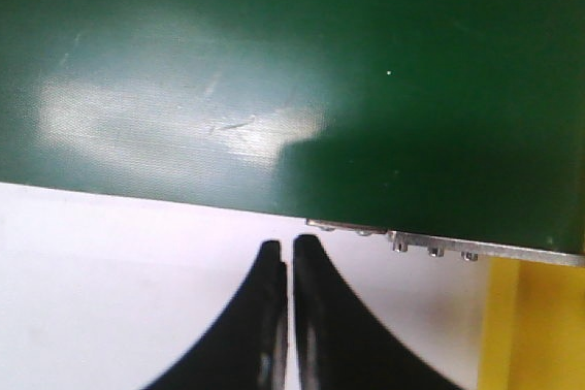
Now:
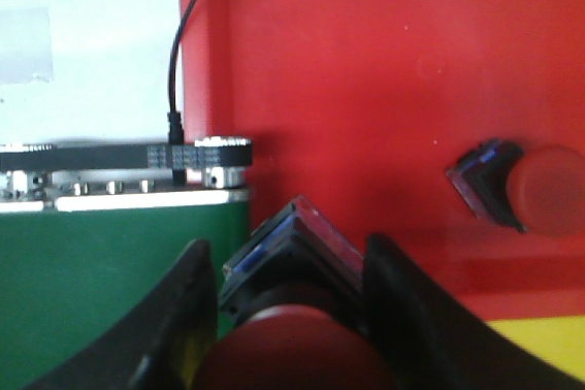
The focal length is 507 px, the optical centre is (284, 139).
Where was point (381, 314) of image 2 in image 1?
on the gripper
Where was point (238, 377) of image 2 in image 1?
moved
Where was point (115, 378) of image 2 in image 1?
on the gripper
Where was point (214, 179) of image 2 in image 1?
out of view
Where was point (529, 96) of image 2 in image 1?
out of view
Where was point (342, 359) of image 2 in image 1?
moved
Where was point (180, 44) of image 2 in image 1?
out of view
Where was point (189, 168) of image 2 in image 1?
out of view
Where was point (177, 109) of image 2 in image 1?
out of view
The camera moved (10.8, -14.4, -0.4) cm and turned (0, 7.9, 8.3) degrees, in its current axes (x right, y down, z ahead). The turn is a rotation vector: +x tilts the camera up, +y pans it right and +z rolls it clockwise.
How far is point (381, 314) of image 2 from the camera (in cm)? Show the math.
Same point in image 1: it moves with the camera, so can't triangulate
Estimated depth ~ 9.8 cm
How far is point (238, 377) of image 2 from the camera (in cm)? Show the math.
Same point in image 1: it moved, so can't triangulate
Estimated depth ~ 7.9 cm
